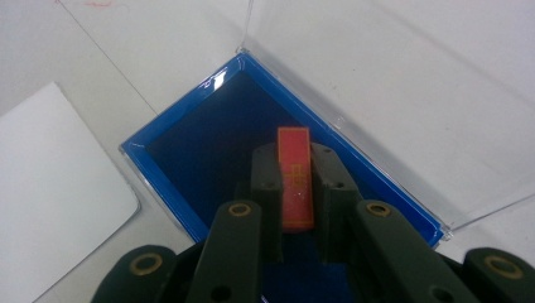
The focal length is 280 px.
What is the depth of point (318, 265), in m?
0.115
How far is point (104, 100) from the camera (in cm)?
16.6
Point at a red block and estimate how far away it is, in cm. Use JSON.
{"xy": [294, 138], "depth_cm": 9.6}
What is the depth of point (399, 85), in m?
0.158
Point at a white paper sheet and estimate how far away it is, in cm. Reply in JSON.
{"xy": [70, 201], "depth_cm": 14.4}
